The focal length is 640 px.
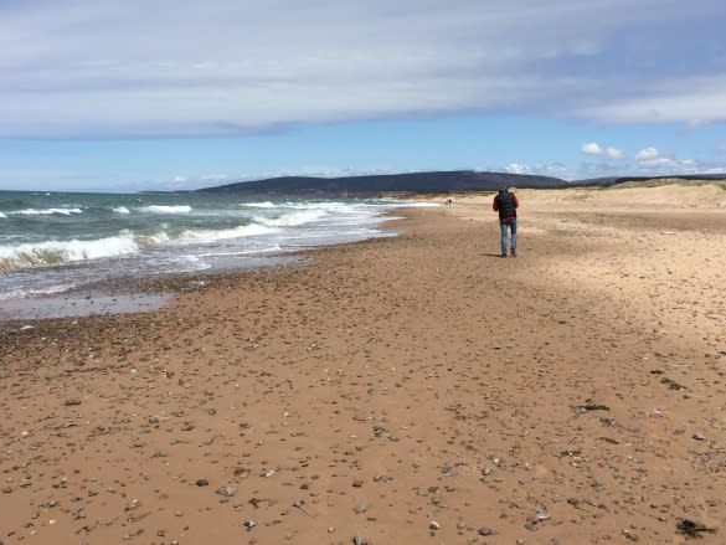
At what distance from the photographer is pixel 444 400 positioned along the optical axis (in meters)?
6.24

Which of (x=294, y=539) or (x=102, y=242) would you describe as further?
(x=102, y=242)

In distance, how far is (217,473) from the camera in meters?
4.82

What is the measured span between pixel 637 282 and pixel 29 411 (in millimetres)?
10722

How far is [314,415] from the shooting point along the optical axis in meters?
5.92

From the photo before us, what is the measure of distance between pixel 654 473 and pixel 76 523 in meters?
4.07

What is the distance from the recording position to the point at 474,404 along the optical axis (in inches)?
241

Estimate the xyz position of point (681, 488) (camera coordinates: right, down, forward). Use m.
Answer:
(2.24, 1.52, 4.46)

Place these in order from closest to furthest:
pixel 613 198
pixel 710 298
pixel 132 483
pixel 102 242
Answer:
pixel 132 483 < pixel 710 298 < pixel 102 242 < pixel 613 198

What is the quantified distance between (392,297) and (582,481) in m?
7.16

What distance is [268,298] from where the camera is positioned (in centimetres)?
1176

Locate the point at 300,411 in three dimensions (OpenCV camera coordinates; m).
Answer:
(-0.59, 1.31, 6.02)

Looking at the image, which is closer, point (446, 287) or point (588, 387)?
point (588, 387)

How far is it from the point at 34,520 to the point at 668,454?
4.63m

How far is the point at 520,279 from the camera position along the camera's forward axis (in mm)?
13373

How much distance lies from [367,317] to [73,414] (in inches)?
192

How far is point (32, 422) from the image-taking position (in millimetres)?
5806

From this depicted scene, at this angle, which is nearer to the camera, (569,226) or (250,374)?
(250,374)

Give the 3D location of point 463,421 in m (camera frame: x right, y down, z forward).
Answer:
(0.90, 1.34, 5.71)

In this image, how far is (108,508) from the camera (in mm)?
4365

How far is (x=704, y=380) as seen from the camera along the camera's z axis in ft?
21.9

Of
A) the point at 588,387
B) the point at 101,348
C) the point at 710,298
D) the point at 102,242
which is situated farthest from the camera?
the point at 102,242

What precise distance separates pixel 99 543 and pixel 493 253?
51.7 feet
